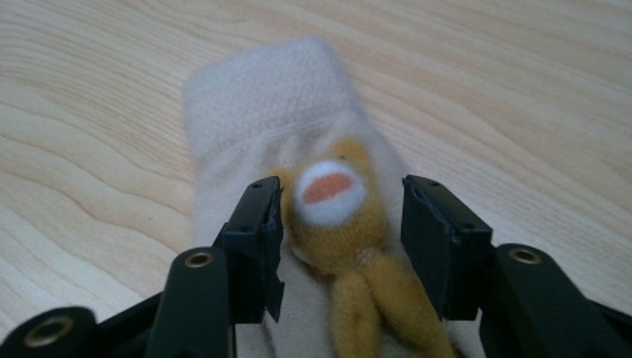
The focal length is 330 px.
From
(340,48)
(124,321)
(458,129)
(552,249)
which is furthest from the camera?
(340,48)

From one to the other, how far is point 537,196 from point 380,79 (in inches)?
3.43

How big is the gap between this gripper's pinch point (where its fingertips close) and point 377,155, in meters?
0.022

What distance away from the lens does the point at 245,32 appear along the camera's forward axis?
181 millimetres

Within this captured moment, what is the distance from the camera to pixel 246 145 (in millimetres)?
119

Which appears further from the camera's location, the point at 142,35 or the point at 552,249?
the point at 142,35

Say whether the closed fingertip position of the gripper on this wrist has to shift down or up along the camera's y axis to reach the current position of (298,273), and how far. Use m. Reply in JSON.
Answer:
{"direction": "down", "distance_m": 0.022}

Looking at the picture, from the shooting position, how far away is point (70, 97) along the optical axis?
165mm

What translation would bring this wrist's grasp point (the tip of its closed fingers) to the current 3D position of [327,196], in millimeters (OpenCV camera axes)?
(-5, -1, -16)

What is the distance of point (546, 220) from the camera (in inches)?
5.09

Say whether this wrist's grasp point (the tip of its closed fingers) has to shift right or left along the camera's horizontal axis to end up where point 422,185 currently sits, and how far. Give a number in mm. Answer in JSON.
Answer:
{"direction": "right", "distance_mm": 21}

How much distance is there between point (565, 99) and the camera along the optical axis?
15.2cm

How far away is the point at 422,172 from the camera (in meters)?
0.140

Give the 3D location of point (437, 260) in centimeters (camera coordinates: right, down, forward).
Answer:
(2.8, 1.9, 7.4)

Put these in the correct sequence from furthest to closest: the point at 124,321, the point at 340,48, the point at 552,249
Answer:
the point at 340,48 > the point at 552,249 > the point at 124,321

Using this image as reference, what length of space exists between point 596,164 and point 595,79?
0.158ft

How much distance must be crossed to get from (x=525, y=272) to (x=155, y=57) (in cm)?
19.0

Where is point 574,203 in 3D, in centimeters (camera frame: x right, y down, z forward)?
(10.6, 1.0, 13.1)

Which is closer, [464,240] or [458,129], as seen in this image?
[464,240]

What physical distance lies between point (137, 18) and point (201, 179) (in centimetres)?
12.7

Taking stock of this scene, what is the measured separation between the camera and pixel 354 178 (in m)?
0.098

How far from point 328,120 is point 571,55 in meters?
0.135

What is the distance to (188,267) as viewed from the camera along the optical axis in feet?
0.207

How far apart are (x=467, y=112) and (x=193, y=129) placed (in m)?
0.126

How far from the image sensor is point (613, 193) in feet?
0.435

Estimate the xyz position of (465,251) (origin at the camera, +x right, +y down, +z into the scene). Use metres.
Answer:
(0.032, 0.015, 0.068)
